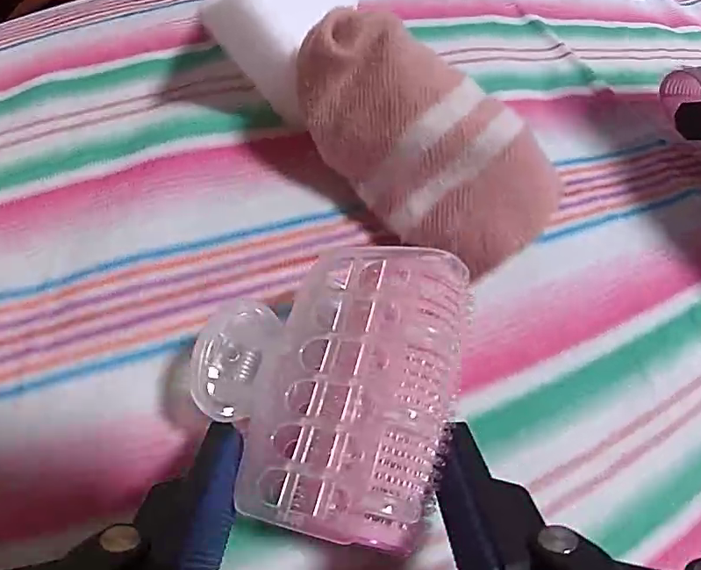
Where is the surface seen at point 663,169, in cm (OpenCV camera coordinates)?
(14.9, -5.5, 22.2)

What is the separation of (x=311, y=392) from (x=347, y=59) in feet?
0.304

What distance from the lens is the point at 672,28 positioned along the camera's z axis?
1.066 feet

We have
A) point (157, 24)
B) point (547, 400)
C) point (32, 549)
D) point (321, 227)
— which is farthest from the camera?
point (157, 24)

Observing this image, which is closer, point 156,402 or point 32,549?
point 32,549

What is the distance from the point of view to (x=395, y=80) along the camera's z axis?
145mm

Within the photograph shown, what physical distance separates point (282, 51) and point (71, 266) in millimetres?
95

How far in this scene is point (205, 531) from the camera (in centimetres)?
8.3

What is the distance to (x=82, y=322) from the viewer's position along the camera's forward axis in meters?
0.138

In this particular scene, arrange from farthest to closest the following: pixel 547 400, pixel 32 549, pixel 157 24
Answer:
pixel 157 24
pixel 547 400
pixel 32 549

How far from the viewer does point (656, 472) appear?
0.457 feet

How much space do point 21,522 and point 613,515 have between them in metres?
0.158

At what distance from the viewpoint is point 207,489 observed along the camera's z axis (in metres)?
0.091

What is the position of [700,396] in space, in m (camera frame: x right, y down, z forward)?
(0.122, 0.038, 0.157)

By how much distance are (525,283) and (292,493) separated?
10.8 centimetres

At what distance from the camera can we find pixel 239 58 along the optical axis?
0.168 m

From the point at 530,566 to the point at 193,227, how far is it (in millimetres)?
133

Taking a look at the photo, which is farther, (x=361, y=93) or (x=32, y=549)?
(x=361, y=93)

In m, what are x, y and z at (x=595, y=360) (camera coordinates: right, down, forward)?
(0.078, 0.024, 0.159)

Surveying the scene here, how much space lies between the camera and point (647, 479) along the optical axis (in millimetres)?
138

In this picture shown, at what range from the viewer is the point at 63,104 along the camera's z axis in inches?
7.32

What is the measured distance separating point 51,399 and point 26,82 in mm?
149

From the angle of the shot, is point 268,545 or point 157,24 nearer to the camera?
point 268,545
